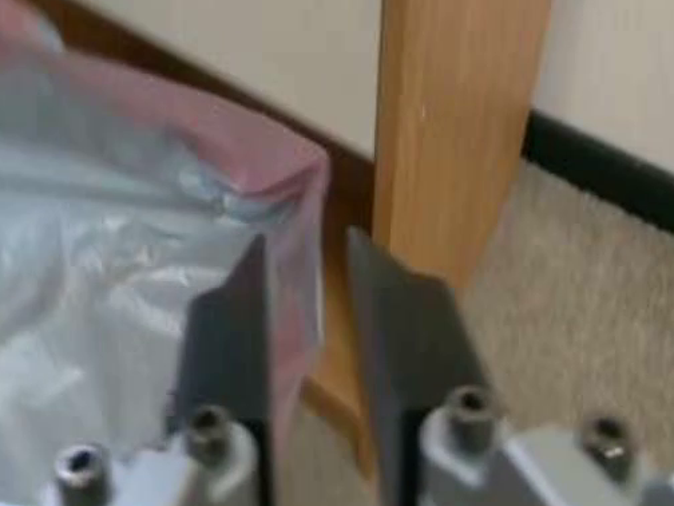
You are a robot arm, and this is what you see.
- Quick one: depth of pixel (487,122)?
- approx. 21.3in
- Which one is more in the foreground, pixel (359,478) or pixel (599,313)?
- pixel (359,478)
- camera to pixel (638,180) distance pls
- approx. 28.7in
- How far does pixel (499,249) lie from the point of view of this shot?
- approx. 28.0in
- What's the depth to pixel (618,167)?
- approx. 28.9in
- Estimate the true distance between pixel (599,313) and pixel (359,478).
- approx. 10.8in
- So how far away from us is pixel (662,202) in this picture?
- approx. 28.5in
